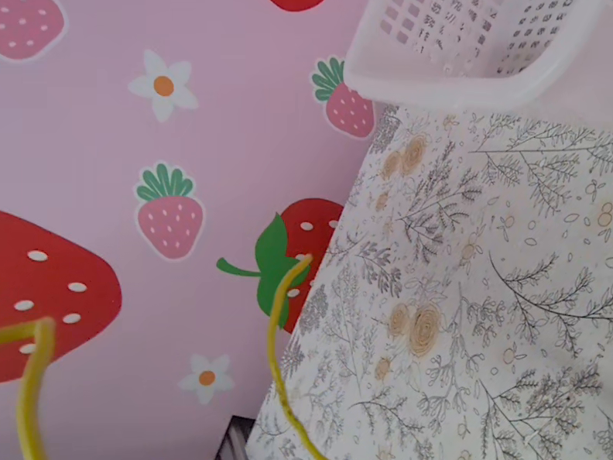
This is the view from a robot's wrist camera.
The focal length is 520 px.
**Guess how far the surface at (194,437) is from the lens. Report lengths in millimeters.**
683

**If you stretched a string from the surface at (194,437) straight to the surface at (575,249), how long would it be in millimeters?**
554

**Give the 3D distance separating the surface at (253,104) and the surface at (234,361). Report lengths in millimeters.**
290

